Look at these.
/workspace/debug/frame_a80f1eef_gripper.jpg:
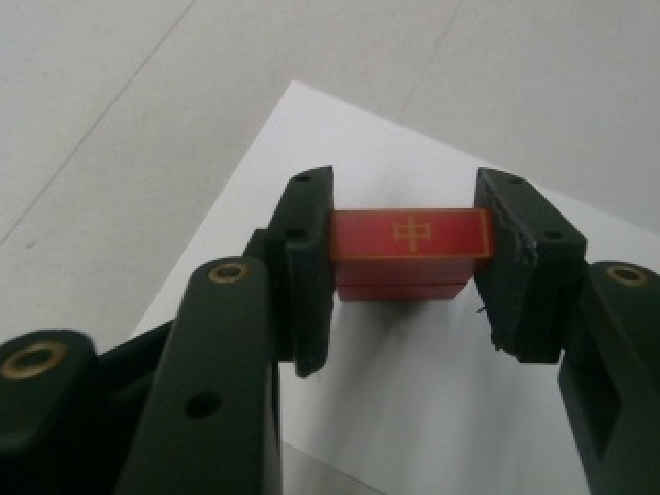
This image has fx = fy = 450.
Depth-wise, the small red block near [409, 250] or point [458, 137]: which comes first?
The small red block near [409, 250]
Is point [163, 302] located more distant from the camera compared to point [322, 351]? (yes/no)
Yes
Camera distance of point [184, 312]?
Approximately 70 millimeters
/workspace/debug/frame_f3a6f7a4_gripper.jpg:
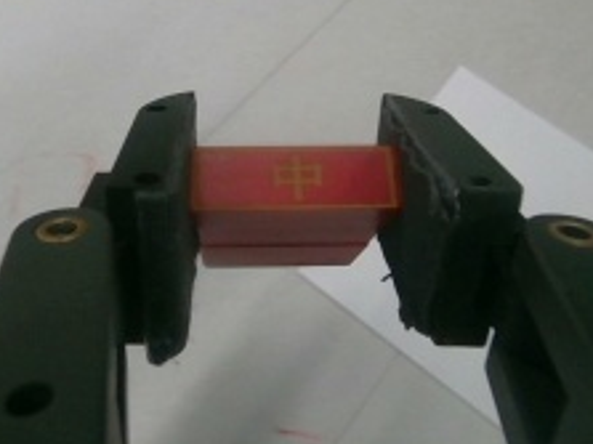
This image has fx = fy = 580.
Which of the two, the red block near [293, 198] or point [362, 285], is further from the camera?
Point [362, 285]
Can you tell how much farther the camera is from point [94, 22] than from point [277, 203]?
Approximately 111 millimeters
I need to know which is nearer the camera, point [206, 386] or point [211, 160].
Point [211, 160]
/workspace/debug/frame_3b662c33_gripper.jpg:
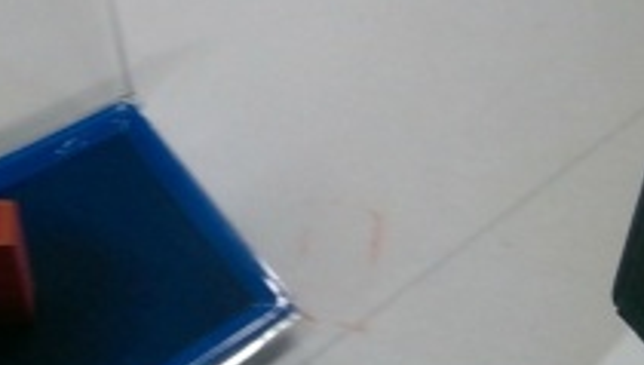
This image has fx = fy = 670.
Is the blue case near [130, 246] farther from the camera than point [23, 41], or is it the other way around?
Point [23, 41]
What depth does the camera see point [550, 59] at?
Approximately 286 millimeters
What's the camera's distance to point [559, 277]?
Approximately 226 millimeters
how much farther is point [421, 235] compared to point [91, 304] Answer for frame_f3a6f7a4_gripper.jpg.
Approximately 31 millimeters
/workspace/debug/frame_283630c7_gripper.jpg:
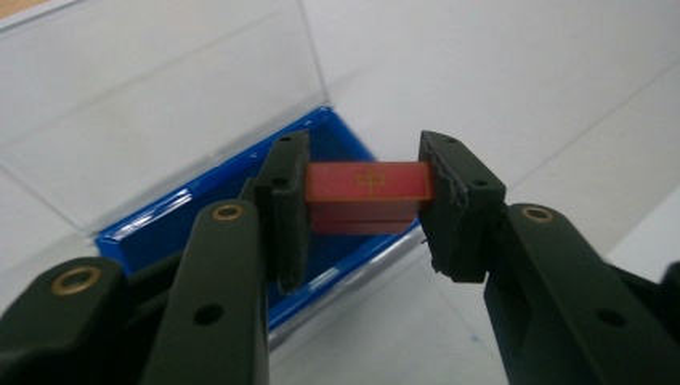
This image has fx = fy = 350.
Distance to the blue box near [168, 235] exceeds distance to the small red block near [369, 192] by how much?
Approximately 63 millimeters
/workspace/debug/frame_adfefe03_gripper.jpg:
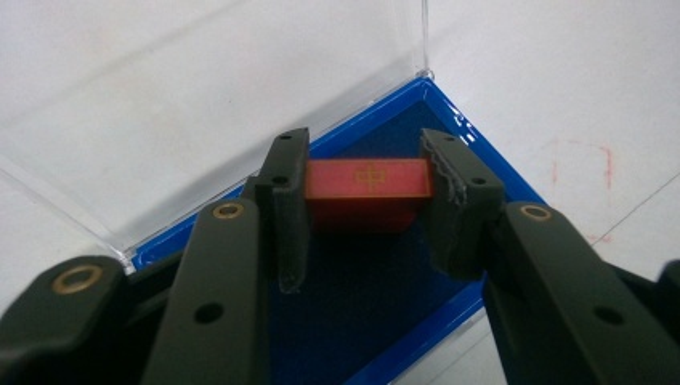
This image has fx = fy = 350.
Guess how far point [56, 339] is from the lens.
Approximately 48 millimeters
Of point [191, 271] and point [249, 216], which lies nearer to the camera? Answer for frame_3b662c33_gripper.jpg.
Point [191, 271]
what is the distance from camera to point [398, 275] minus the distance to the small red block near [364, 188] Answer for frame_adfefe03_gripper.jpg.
Approximately 21 millimeters
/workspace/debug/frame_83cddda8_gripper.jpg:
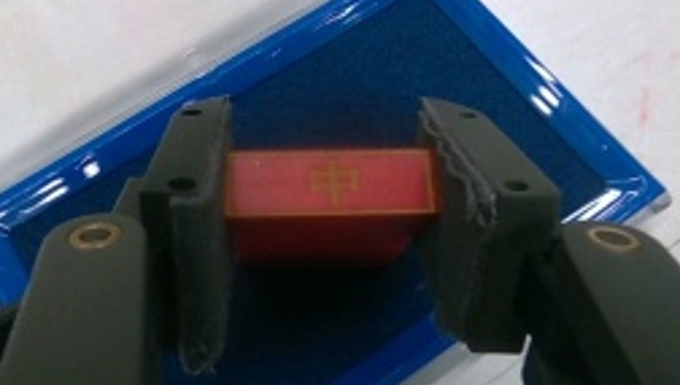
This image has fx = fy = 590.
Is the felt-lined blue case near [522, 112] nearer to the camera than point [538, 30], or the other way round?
The felt-lined blue case near [522, 112]
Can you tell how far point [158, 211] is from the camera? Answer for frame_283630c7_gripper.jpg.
Approximately 164 millimeters
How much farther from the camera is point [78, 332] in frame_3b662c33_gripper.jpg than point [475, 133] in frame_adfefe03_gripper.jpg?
23 millimeters
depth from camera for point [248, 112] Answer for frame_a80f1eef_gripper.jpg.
Approximately 159 millimeters
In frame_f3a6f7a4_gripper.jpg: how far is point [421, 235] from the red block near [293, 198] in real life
Approximately 22 millimeters
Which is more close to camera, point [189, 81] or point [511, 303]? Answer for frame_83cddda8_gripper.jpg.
Point [511, 303]
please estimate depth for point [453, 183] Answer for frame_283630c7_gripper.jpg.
Approximately 88 millimeters
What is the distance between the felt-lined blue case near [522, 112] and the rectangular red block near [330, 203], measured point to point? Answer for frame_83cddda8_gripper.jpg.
Approximately 63 millimeters
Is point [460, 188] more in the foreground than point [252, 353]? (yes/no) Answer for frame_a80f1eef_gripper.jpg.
No
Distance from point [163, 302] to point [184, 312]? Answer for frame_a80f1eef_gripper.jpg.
Approximately 74 millimeters
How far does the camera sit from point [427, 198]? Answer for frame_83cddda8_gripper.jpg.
Approximately 103 millimeters
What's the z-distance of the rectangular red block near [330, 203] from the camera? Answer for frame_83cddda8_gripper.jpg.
Approximately 98 millimeters
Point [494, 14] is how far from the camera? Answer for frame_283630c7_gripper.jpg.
Approximately 244 millimeters
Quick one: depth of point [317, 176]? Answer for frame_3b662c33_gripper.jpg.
Approximately 224 millimeters
